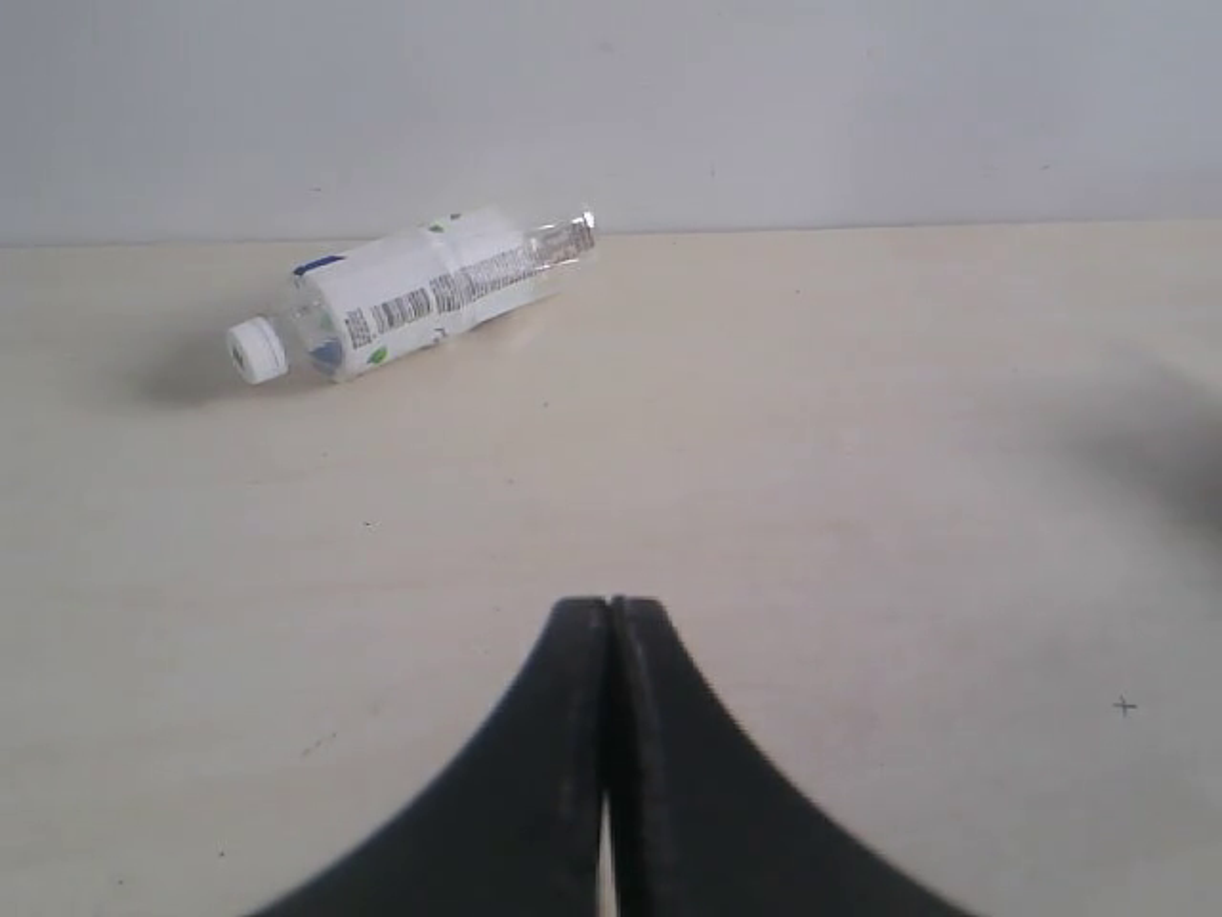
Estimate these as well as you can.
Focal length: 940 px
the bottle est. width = 2.4 inches
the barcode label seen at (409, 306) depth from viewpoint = 18.9 inches
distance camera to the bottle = 18.4 inches
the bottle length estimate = 8.4 inches
